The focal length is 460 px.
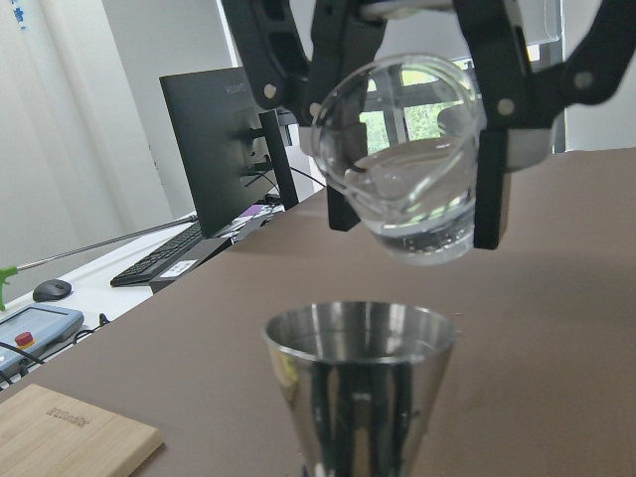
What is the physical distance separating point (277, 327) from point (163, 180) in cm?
239.1

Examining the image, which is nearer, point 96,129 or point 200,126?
point 200,126

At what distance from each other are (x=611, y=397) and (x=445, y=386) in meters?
0.134

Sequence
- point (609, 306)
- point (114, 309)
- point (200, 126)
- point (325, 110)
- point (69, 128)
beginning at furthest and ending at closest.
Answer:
point (69, 128) → point (114, 309) → point (200, 126) → point (609, 306) → point (325, 110)

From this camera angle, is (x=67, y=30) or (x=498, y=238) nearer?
(x=498, y=238)

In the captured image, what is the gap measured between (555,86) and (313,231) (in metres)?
0.816

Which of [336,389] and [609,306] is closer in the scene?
[336,389]

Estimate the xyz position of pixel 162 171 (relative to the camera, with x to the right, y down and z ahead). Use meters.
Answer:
(-0.799, -0.357, 2.368)

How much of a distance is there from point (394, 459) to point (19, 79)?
113.70 inches

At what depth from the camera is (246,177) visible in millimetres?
1114

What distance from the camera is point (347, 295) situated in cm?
64.6

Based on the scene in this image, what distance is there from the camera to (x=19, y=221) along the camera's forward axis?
242.0 cm

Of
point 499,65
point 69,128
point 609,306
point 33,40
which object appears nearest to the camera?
point 499,65

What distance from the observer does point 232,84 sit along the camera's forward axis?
1075 millimetres

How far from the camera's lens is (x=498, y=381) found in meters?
0.426

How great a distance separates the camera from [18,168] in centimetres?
242.0

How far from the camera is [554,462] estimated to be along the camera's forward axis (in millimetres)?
334

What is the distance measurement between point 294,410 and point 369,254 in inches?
25.72

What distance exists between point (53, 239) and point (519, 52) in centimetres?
289.1

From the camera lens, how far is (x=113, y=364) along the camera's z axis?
23.66 inches

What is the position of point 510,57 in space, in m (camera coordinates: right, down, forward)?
(0.051, -0.049, 0.124)

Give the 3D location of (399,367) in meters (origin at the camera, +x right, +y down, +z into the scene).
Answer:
(0.018, 0.028, 0.103)

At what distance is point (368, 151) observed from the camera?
14.8cm
